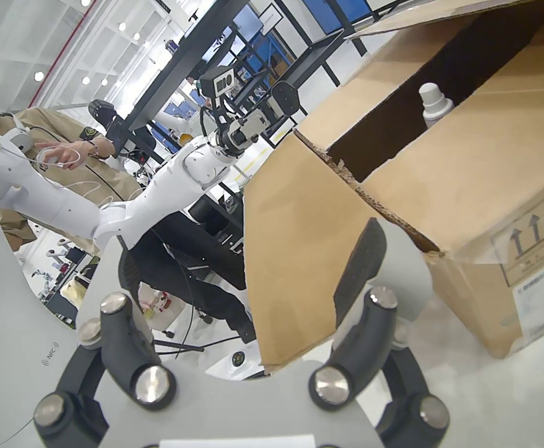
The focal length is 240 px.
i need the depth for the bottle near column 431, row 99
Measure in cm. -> About 21.7cm.
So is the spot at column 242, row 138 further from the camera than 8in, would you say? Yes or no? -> yes
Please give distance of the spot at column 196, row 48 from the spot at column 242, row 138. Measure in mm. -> I get 583mm.
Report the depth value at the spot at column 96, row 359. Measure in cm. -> Roughly 7.3cm.
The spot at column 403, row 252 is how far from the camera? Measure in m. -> 0.087m from the camera.
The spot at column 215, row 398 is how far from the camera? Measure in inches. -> About 2.4in from the camera.
